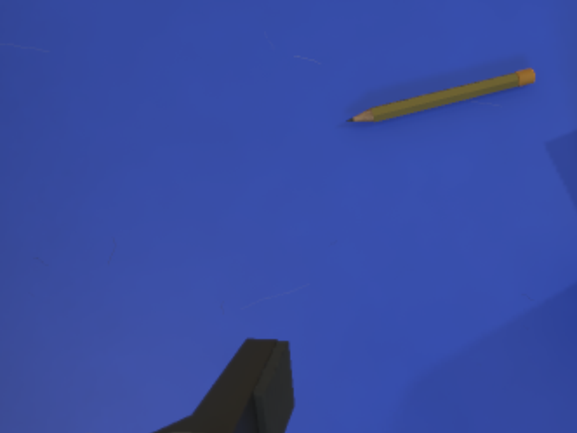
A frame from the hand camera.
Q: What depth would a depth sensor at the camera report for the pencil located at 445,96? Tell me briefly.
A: 34.5 cm, roughly.
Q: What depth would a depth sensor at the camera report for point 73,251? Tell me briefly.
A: 36.1 cm, roughly.
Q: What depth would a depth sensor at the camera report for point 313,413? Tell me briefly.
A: 32.6 cm, roughly.
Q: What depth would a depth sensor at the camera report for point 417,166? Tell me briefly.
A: 34.7 cm, roughly.
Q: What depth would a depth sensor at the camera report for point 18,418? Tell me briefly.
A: 34.6 cm, roughly.
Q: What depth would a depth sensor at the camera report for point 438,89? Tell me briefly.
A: 35.6 cm, roughly.
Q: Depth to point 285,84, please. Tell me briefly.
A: 36.9 cm, roughly.
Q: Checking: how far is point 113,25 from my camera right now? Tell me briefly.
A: The camera is 38.9 cm from point 113,25.
